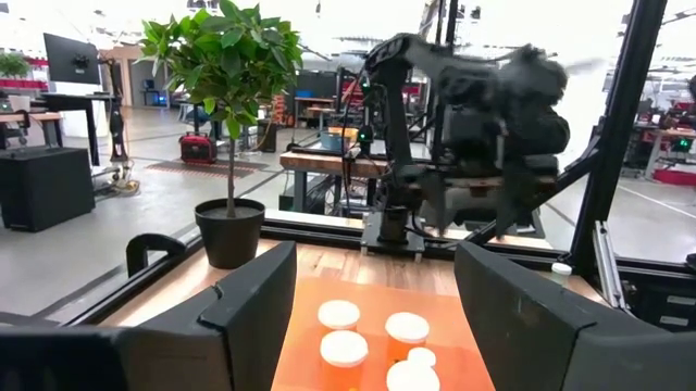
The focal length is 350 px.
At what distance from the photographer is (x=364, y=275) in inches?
25.06

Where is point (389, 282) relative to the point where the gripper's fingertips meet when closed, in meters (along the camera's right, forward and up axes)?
(0.059, 0.503, -0.128)

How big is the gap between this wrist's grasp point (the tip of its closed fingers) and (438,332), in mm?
419

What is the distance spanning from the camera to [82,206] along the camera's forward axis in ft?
9.889

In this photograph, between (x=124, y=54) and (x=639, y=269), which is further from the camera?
(x=124, y=54)

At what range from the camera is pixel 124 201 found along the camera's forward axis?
3.447 m

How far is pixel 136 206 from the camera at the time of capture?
3.331 meters

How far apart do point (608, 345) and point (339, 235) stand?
71.1 centimetres

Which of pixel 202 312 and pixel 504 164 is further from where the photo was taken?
pixel 504 164

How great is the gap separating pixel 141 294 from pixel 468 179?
1.637 ft

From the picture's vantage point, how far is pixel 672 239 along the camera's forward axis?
3.125 m

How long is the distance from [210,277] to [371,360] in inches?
12.32

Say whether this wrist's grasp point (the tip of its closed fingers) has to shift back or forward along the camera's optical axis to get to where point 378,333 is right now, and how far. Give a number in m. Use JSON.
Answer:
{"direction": "forward", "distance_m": 0.360}

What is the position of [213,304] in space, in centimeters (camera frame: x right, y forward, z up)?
(-2.6, 6.6, -2.0)

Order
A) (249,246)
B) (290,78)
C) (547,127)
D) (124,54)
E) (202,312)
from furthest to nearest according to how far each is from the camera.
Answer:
(124,54)
(249,246)
(290,78)
(547,127)
(202,312)

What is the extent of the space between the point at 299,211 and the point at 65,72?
10.471 feet

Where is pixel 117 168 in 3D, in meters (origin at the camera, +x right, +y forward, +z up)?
(-2.464, 3.704, 0.311)

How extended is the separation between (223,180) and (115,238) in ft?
6.102

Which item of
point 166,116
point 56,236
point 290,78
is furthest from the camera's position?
point 166,116

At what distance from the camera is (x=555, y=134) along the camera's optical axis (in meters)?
0.386

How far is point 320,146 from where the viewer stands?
2.060 m

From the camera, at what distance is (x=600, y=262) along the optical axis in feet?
2.066

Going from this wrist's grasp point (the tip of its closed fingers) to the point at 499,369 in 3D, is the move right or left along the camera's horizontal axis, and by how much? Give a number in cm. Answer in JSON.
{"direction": "right", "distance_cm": 2.5}

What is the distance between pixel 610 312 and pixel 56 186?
11.756ft

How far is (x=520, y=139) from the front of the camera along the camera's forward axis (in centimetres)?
40.3

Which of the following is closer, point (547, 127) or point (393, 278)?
point (547, 127)

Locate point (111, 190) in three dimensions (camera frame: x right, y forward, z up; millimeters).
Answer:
(-2490, 3639, 79)
